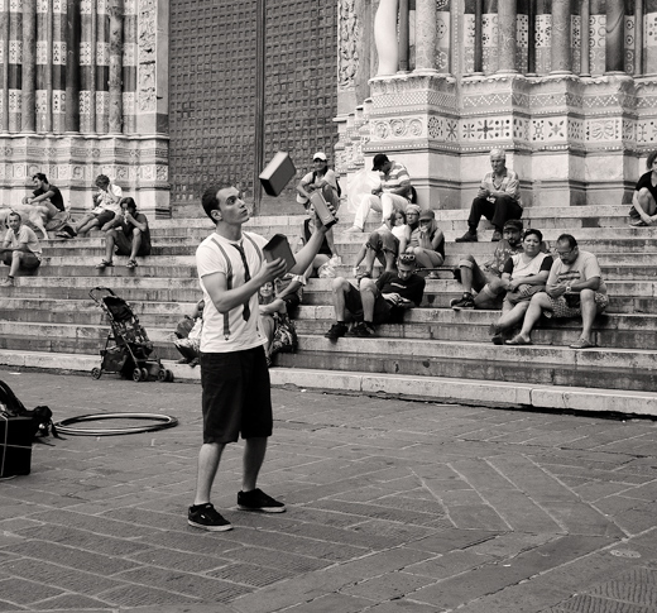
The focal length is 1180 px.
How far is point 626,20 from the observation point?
16.8 m

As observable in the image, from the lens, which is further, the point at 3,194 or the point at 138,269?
the point at 3,194

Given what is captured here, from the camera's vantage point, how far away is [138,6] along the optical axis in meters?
22.6

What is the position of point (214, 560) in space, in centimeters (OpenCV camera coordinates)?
(-51, 114, 528)

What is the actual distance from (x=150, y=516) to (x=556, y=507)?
216 centimetres

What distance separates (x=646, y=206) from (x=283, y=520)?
9.54m

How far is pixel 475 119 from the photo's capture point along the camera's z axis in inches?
657

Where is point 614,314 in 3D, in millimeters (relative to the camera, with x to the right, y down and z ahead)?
(2817, 76, 11724)

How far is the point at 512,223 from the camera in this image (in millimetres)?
12849

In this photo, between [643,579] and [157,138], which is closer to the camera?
[643,579]

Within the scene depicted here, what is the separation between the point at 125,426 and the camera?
374 inches

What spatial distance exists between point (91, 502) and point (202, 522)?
3.11 feet

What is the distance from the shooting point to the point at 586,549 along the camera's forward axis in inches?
216

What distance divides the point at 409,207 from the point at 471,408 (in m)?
4.18

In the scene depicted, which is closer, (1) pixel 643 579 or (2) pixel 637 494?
(1) pixel 643 579

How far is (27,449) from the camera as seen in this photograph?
7.27 m

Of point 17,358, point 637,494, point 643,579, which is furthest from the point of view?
point 17,358

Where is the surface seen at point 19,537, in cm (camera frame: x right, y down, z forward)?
(-151, 113, 569)

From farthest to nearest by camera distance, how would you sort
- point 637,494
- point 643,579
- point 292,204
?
point 292,204 → point 637,494 → point 643,579

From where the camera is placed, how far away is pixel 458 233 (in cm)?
1539

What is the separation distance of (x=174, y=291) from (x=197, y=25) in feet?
27.4

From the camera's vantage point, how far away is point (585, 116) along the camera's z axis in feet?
54.7

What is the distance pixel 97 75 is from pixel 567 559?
62.1ft
